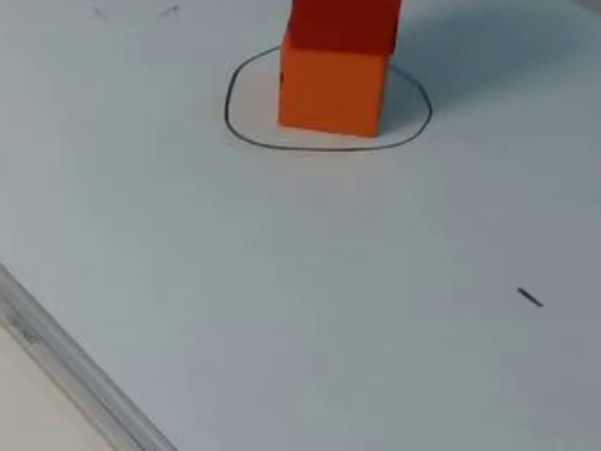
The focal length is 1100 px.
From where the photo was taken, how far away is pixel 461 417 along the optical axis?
45.6 cm

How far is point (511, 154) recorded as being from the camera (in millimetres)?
571

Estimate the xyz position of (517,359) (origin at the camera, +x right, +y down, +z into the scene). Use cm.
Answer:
(9.2, 5.8, 47.8)

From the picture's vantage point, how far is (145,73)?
1.986ft

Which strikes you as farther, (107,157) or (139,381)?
(107,157)

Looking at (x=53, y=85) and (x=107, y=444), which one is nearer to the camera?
(x=107, y=444)

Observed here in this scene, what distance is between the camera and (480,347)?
48.2 cm

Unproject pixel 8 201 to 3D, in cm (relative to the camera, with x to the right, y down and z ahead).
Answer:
(-14.3, -1.2, 53.5)

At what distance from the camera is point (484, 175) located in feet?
1.83

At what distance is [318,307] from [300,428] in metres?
0.07

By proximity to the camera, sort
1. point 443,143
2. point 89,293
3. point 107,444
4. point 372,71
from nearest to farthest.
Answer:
point 107,444 < point 89,293 < point 372,71 < point 443,143

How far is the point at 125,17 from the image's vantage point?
641mm

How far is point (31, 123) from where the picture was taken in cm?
57.5

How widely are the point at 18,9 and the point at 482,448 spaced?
37.4 centimetres

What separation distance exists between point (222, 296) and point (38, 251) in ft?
0.30

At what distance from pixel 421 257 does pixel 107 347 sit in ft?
0.50

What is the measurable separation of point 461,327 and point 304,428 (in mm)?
88

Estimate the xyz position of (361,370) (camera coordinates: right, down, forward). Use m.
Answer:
(0.026, 0.062, 0.471)

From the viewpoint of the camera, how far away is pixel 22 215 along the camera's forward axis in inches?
20.81

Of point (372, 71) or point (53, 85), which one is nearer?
point (372, 71)

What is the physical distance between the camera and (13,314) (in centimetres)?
48.7

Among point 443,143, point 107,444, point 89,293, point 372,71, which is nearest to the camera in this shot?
point 107,444

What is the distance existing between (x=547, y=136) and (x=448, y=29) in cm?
9.8
